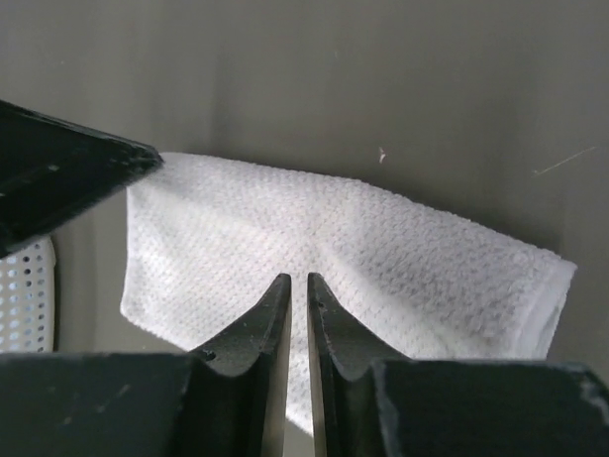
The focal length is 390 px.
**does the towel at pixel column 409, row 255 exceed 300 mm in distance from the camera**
No

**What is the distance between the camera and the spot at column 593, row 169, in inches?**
5.5

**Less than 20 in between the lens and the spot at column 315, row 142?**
Yes

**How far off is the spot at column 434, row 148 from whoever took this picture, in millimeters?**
173

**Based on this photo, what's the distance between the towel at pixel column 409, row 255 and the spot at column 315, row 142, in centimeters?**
8.3

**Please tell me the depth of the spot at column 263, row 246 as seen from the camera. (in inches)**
8.3

